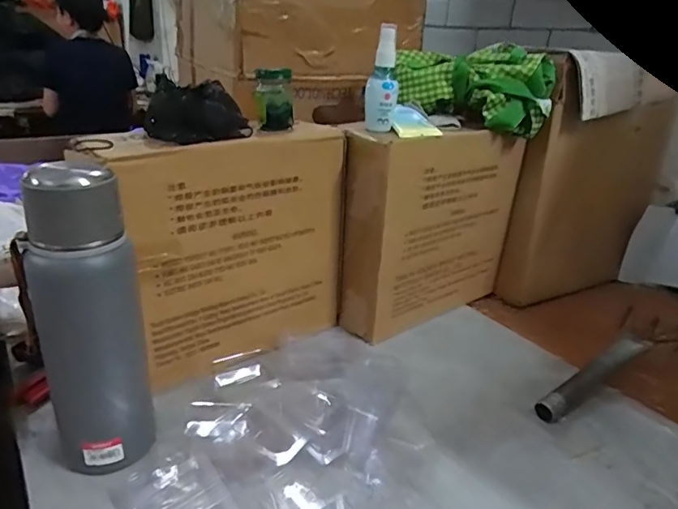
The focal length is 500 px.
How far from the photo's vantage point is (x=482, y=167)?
695 mm

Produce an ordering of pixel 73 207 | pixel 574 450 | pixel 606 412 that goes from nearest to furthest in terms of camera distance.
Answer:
pixel 73 207
pixel 574 450
pixel 606 412

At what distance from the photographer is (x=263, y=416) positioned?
0.504 m

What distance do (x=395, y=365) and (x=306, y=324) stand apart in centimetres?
13.1

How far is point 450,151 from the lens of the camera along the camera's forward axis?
0.637 m

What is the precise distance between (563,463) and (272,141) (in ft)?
1.462

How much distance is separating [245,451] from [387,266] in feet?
0.919

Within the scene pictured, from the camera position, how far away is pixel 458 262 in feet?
2.413

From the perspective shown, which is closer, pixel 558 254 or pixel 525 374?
pixel 525 374

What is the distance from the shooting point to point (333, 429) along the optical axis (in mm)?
485

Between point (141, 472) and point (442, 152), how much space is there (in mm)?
480

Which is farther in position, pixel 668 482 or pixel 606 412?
pixel 606 412

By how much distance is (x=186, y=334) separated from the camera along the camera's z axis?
1.854 feet

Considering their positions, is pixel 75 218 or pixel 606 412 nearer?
pixel 75 218

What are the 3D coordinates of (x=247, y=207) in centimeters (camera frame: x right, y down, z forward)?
(-10.1, -5.2, 55.8)

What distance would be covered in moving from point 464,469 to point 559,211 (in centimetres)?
45.0

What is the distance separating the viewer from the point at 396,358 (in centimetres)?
62.9

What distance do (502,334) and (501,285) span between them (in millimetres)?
133

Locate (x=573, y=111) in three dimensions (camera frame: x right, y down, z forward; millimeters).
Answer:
(334, -203, 714)

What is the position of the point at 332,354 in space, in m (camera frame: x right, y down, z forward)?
(-0.008, 0.126, 0.630)

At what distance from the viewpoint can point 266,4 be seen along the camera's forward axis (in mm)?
714

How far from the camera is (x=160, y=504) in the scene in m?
0.416

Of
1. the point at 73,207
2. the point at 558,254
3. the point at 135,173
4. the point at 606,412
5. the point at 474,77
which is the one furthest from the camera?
the point at 558,254
